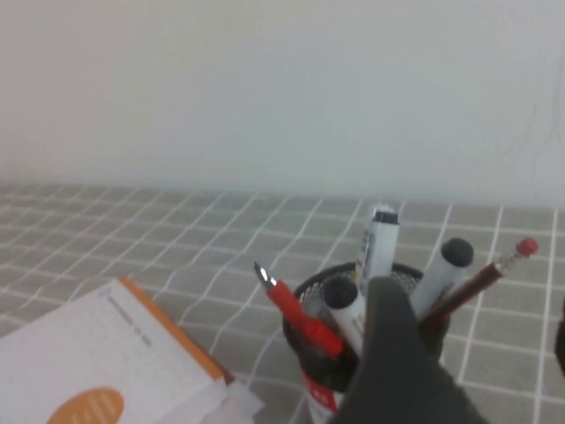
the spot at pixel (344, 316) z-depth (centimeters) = 24
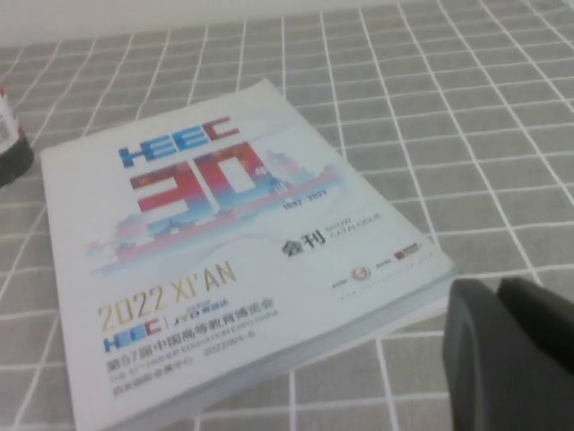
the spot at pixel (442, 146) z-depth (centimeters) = 44
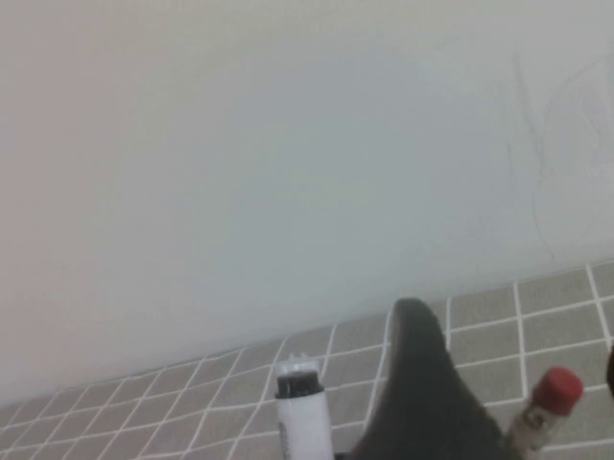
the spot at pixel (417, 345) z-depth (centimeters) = 9
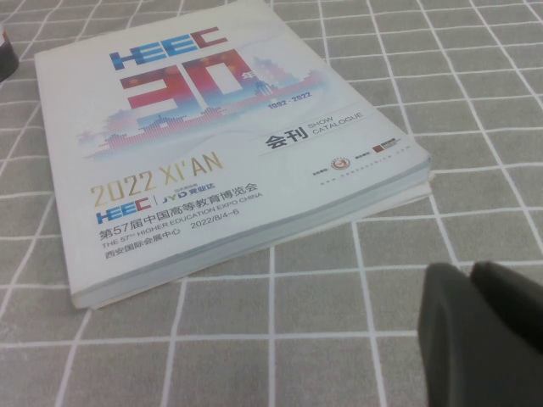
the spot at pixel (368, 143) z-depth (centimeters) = 32
